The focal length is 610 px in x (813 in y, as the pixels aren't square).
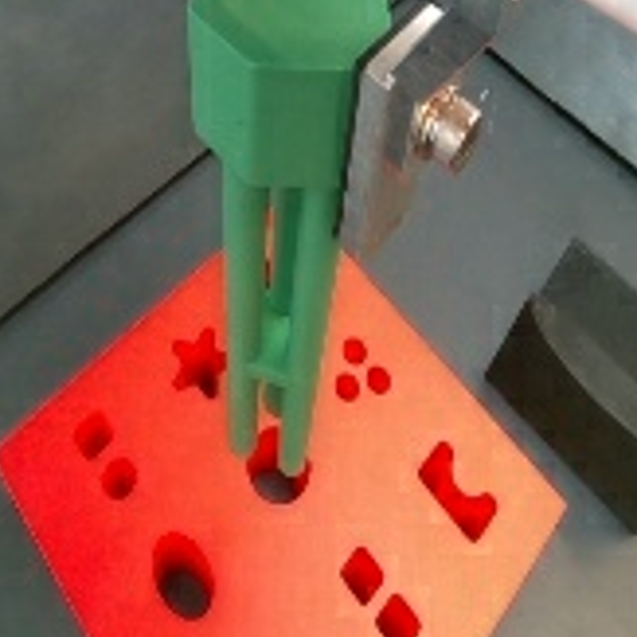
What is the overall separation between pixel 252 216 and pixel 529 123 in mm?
476

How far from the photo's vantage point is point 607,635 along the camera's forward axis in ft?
1.263

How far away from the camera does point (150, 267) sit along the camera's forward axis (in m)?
0.442

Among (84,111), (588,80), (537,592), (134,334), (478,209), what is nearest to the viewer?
(134,334)

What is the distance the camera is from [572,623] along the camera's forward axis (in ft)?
1.261

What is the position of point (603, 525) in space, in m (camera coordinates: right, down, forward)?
(0.182, 0.099, 0.415)

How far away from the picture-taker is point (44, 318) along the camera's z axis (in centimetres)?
41.2

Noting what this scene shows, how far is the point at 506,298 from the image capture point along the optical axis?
48.1cm

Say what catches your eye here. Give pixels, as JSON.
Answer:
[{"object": "red block", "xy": [166, 576]}]

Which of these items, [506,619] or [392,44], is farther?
[506,619]

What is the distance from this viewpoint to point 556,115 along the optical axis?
57.9 cm

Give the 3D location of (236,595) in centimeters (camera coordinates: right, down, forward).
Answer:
(-4.2, 10.4, 31.0)

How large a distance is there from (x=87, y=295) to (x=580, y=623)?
35.5 centimetres

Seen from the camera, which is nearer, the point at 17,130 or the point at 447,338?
the point at 17,130

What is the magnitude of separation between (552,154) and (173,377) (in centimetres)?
38.0

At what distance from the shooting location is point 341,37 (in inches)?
4.79

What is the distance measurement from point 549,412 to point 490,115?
237 mm

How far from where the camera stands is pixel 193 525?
321 millimetres
